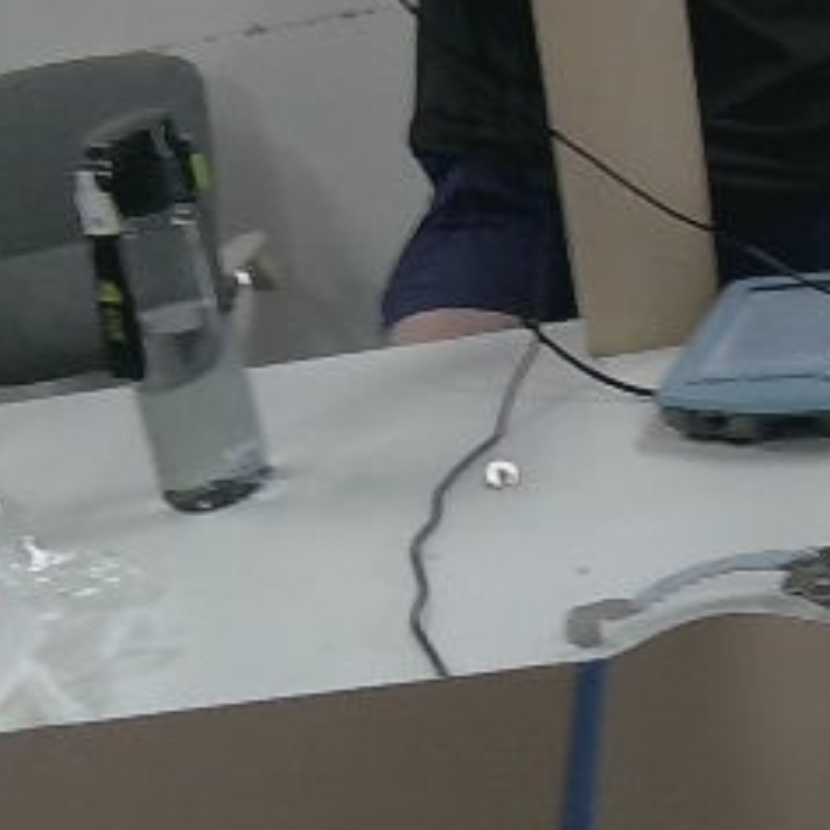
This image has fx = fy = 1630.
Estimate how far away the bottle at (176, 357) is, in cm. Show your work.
Actual size: about 20.4 cm
Edge pixels: (130, 123), (207, 508)
Size in the image = sqrt((207 - 130)^2 + (508 - 123)^2) = 393 px
Distance = focal length * actual size / size in the image = 1630 * 20.4 / 393 = 84.6 cm
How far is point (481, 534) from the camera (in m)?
0.801
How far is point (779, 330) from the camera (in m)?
0.935
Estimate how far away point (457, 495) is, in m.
0.850
